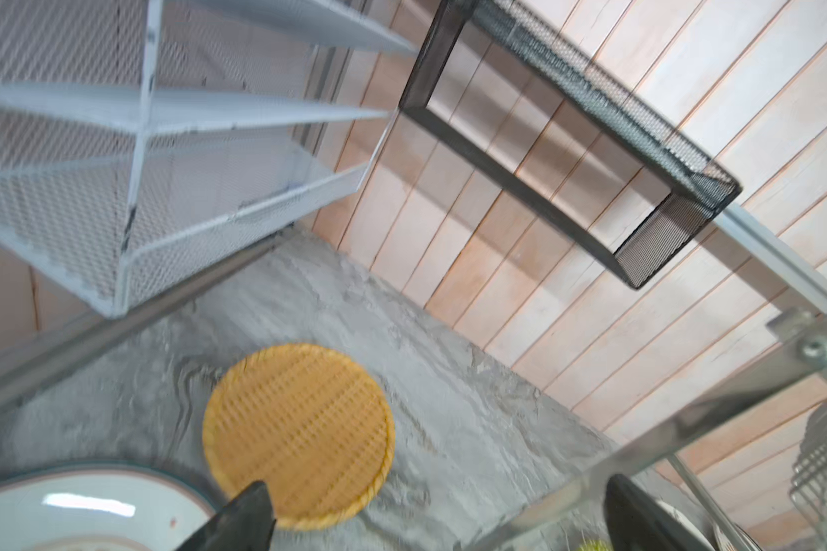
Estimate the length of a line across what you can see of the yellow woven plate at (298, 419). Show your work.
Actual size ≈ 17.3 cm
Opposite edges: (219, 382), (381, 484)
Size in the image = √((381 − 219)² + (484 − 382)²) = 191 px
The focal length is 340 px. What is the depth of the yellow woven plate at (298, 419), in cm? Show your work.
Distance from the camera = focal length × actual size / size in the image = 340 × 17.3 / 191 = 30.8 cm
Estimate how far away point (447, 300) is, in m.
0.614
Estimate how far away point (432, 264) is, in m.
0.590
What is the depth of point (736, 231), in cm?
44.4
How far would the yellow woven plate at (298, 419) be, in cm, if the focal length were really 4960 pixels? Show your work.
Distance from the camera = focal length × actual size / size in the image = 4960 × 17.3 / 191 = 449.3 cm
